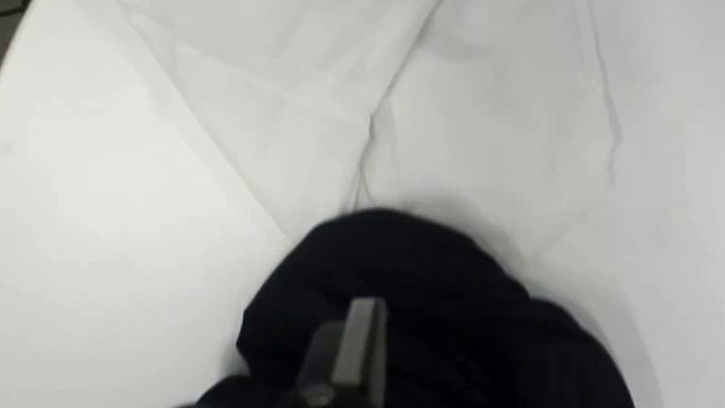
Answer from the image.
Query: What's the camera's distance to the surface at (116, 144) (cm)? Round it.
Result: 41 cm
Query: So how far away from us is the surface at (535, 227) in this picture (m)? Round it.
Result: 0.44 m
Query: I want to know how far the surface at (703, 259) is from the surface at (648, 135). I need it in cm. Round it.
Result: 9 cm
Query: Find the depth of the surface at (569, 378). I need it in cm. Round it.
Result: 40 cm
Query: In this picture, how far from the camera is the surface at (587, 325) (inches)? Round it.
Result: 18 in
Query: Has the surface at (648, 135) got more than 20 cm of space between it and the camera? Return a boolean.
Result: True
